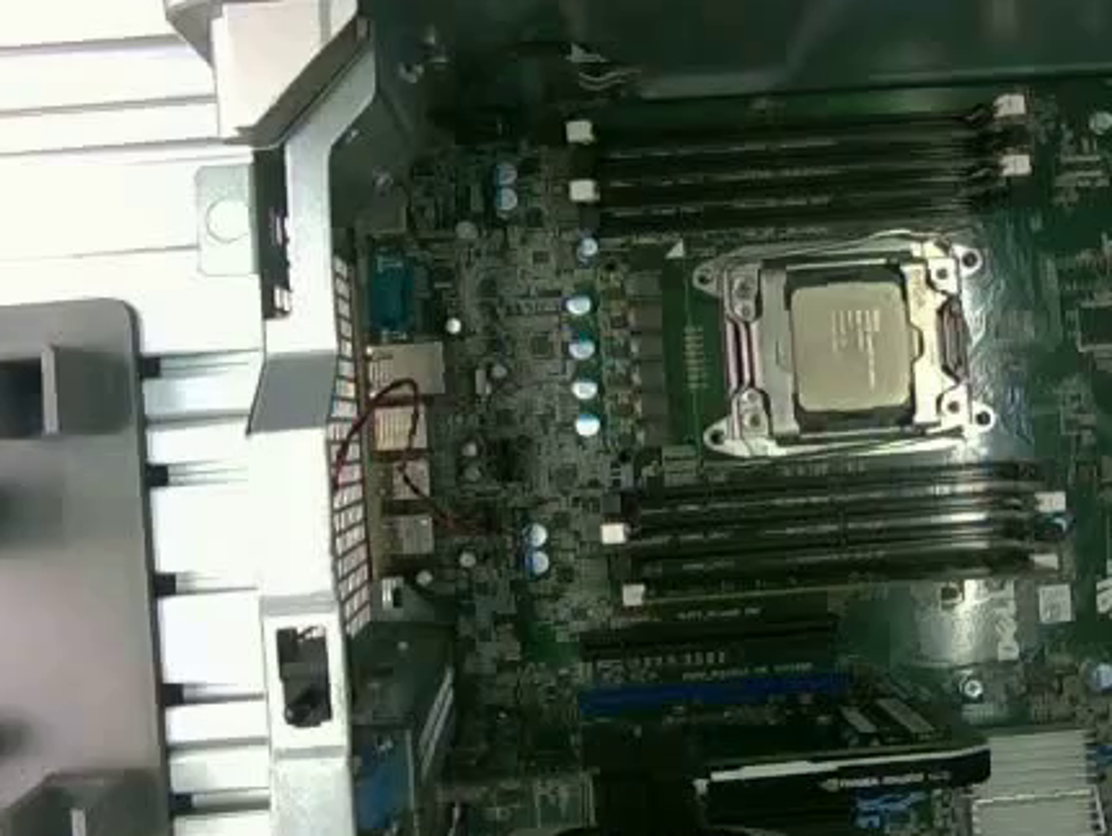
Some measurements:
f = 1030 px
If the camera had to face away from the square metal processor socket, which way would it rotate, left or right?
Left.

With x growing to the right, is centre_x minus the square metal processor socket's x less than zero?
Yes.

